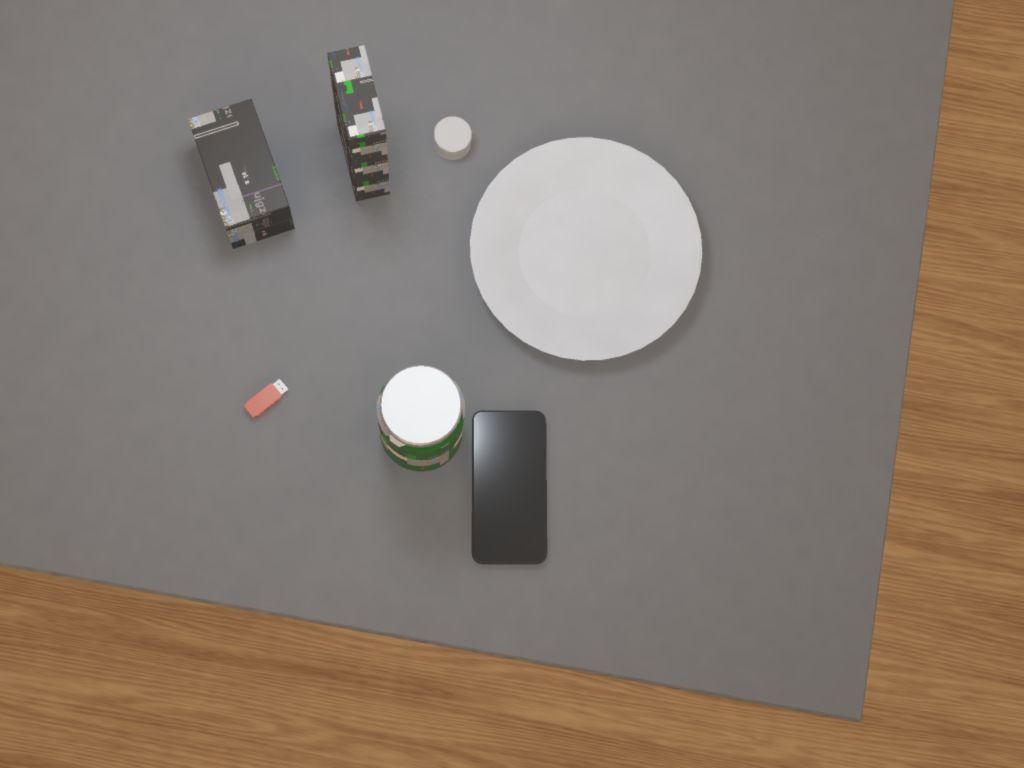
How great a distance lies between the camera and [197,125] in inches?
71.06

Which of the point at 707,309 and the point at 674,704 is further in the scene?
the point at 674,704

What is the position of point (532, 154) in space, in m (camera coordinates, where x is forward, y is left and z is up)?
(1.873, -0.022, 0.244)

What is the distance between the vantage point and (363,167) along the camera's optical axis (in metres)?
1.779

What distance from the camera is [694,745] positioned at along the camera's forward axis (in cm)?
241.2

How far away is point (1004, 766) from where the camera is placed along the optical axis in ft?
7.956

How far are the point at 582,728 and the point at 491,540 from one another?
701 mm

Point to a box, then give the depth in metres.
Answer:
[242, 173], 1.796 metres

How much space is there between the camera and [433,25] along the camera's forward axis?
1924 mm

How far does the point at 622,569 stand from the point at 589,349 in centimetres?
23.0

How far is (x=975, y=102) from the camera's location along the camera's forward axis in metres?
2.641

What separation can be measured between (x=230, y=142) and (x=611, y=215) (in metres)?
0.408

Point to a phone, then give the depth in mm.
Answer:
(509, 487), 1807 mm

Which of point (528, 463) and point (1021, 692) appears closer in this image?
point (528, 463)

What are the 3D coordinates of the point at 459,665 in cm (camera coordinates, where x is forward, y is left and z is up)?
(242.1, 7.2, -38.7)

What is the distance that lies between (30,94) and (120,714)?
0.908 metres

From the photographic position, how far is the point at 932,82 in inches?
76.25

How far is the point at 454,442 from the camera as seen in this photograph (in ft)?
5.698

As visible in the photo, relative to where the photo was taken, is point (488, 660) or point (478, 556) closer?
point (478, 556)
